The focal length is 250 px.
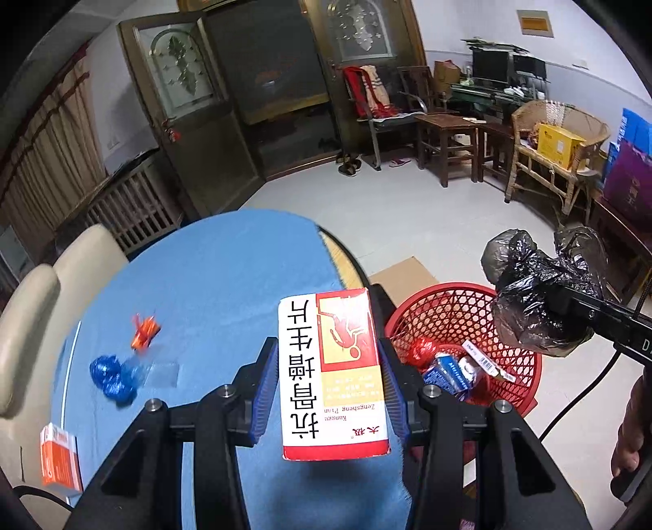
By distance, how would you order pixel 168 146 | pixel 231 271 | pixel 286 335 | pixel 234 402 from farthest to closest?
pixel 168 146 → pixel 231 271 → pixel 286 335 → pixel 234 402

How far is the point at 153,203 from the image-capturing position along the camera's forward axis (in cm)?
165.5

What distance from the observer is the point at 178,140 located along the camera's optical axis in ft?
4.510

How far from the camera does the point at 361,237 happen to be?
1.439 meters

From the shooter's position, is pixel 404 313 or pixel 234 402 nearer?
pixel 234 402

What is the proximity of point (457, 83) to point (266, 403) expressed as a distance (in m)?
2.818

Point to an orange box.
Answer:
(61, 460)

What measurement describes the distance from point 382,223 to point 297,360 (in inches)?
58.21

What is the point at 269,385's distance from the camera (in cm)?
9.2

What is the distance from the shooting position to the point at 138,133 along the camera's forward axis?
1.667 meters

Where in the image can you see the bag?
(534, 293)

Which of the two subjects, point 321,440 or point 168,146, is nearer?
point 321,440

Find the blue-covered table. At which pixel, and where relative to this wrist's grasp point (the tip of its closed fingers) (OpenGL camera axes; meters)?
[212, 277], offset (-0.216, 0.040, -0.314)

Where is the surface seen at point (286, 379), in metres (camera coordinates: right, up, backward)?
(-0.016, -0.042, -0.099)

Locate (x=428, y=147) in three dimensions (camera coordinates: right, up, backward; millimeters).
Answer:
(807, 1030, -1635)

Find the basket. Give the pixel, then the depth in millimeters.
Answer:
(460, 318), 387 millimeters

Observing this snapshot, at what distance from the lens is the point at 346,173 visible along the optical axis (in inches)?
83.24

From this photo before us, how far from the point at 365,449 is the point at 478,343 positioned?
403mm

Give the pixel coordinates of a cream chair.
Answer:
(36, 310)

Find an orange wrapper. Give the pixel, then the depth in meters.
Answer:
[144, 330], 0.352 meters

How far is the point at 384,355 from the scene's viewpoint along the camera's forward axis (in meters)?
0.099

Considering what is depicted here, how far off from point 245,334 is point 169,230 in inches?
80.37

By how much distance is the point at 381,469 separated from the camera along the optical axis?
181 mm
